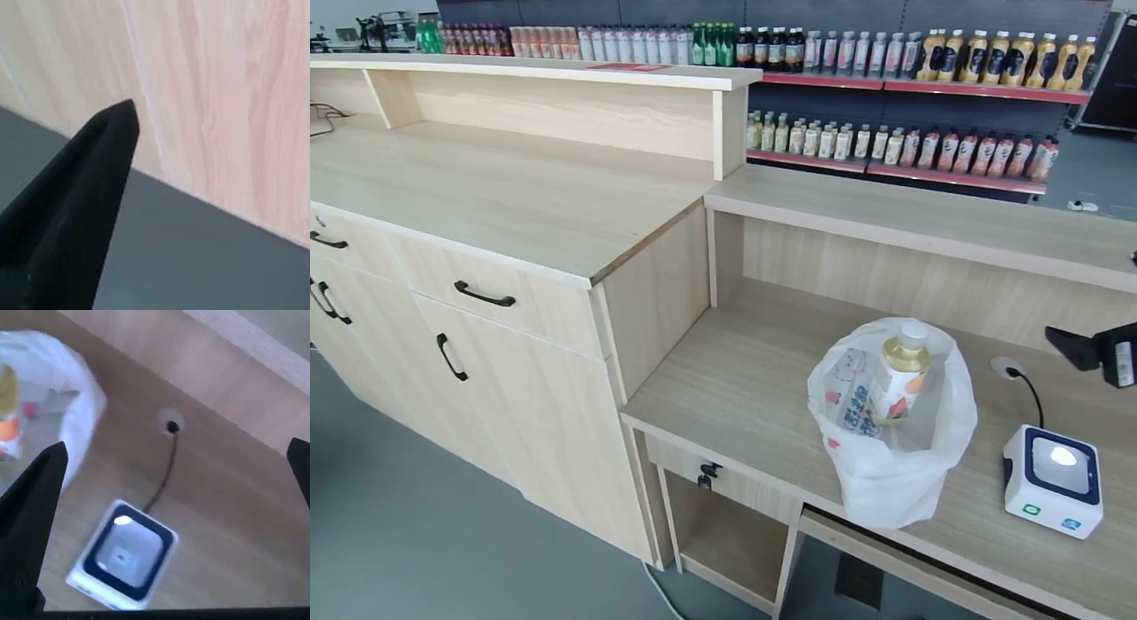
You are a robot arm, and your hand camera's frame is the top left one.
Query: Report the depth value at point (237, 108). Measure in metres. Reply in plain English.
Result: Looking through the camera, point (237, 108) is about 0.82 metres away.
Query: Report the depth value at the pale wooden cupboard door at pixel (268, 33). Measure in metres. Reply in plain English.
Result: Looking through the camera, the pale wooden cupboard door at pixel (268, 33) is about 0.67 metres away.
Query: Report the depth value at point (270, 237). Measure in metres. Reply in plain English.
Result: Looking through the camera, point (270, 237) is about 1.10 metres away.
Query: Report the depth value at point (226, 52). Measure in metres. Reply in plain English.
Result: Looking through the camera, point (226, 52) is about 0.74 metres away.
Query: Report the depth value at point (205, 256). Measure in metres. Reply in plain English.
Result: Looking through the camera, point (205, 256) is about 1.11 metres away.
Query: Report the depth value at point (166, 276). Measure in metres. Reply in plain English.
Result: Looking through the camera, point (166, 276) is about 1.10 metres away.
